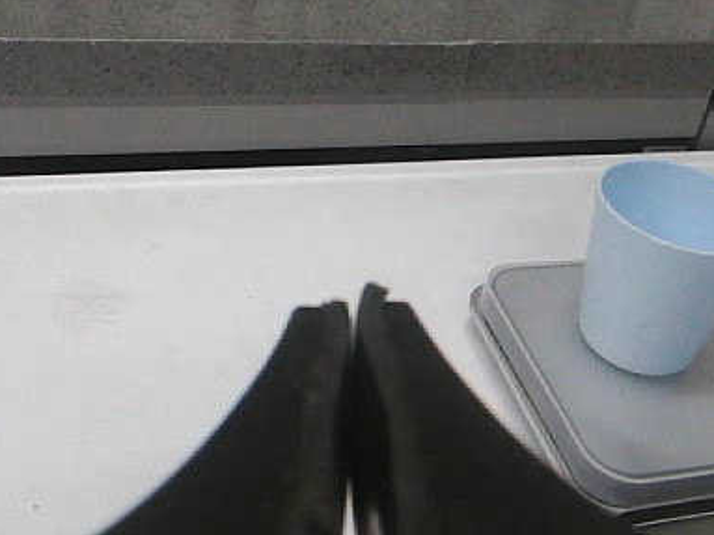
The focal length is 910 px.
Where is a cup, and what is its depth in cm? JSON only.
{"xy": [660, 269], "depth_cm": 39.6}
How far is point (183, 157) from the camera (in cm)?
62.2
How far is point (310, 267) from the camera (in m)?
0.54
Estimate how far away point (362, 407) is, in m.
0.11
